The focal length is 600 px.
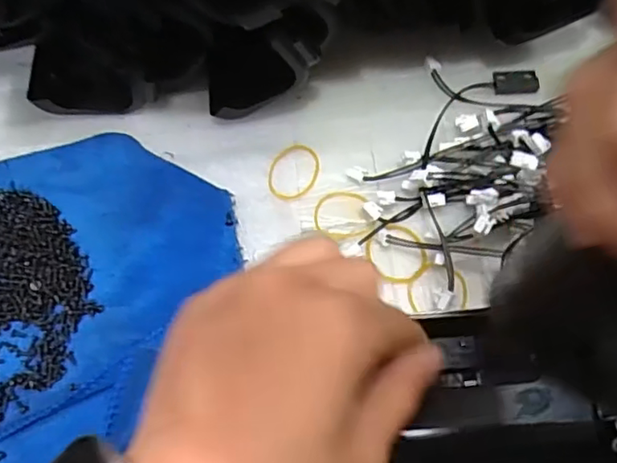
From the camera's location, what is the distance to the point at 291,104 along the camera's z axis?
1.114 feet

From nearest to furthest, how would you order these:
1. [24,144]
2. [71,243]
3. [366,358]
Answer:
[366,358] → [71,243] → [24,144]

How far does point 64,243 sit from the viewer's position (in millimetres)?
298

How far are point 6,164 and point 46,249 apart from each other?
6.1 cm

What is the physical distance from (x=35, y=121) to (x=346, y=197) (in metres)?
0.180

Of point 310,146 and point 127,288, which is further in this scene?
point 310,146

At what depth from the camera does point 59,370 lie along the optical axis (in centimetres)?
27.5

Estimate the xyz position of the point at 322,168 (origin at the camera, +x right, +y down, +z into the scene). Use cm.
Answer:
(0.7, -3.3, 31.9)

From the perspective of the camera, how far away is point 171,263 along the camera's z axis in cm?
29.5

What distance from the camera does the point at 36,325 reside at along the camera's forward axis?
28.4 cm

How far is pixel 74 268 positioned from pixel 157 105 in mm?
106

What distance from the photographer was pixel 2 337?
0.927 feet

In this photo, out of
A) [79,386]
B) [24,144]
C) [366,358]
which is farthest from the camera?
[24,144]

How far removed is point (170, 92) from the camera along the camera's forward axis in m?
0.347

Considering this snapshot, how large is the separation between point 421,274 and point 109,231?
0.156 meters

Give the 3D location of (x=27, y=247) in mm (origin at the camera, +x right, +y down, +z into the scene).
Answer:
(-136, 8, 292)

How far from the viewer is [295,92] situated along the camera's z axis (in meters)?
0.342

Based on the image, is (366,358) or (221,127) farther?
(221,127)

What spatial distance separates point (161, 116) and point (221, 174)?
54 mm

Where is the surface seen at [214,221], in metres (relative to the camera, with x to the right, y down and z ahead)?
(-0.047, -0.005, 0.302)

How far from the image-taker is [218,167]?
31.9 centimetres

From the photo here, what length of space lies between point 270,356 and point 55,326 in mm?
155

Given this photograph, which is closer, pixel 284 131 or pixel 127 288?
pixel 127 288
